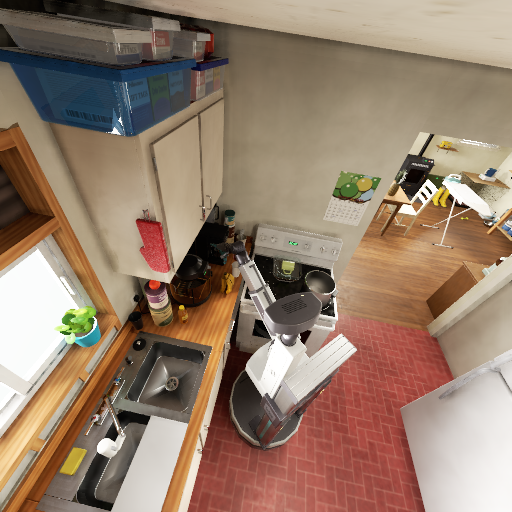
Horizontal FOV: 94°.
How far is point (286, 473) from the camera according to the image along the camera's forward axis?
1828 mm

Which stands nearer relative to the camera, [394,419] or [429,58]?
[429,58]

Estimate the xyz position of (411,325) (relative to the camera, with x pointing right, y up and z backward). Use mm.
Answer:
(1963, -877, -2980)

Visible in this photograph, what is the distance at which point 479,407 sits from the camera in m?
1.468

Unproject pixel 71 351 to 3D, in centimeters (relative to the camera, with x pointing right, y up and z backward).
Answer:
(-91.3, -47.3, -116.8)

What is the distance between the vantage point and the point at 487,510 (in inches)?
51.72

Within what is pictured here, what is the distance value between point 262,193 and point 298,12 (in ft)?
5.677

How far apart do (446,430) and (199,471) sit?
5.948 ft

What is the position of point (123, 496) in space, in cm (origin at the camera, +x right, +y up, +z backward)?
(-57.0, -103.4, -101.5)

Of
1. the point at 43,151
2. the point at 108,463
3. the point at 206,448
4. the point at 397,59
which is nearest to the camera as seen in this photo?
the point at 43,151

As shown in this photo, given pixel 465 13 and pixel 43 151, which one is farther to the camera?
pixel 43 151

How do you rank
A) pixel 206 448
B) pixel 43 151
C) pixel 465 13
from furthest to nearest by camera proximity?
pixel 206 448, pixel 43 151, pixel 465 13

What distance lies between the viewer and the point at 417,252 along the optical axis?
13.527ft

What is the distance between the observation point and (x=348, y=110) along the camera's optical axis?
1506 mm

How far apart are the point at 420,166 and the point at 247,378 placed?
18.980 feet

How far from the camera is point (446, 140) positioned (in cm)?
540.5

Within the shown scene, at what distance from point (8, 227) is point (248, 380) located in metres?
1.880

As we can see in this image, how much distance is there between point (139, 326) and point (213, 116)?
139.1 cm

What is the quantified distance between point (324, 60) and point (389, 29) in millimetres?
1377

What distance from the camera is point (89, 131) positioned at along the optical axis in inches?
31.06

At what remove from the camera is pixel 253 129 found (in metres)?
1.671

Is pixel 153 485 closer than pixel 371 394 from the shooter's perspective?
Yes

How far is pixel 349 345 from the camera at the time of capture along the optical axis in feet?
4.010
